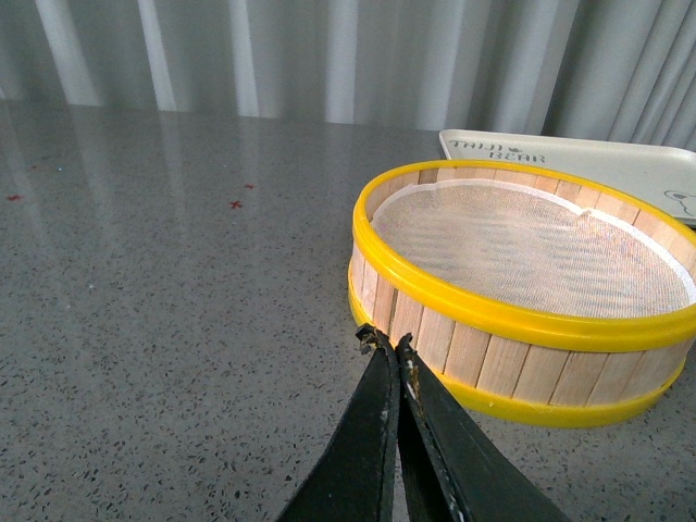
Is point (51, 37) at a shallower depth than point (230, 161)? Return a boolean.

False

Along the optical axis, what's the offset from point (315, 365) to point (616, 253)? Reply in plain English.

From the camera, point (616, 253) is more distant than point (315, 365) by 73 mm.

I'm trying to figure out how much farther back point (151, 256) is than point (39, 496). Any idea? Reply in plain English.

Point (151, 256) sits deeper in the scene than point (39, 496), by 162 mm.

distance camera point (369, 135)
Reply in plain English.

Point (369, 135) lies at roughly 682 mm from the camera.

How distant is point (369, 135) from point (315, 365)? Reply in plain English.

As the crow flies, point (315, 365) to point (369, 135) is 510 mm.

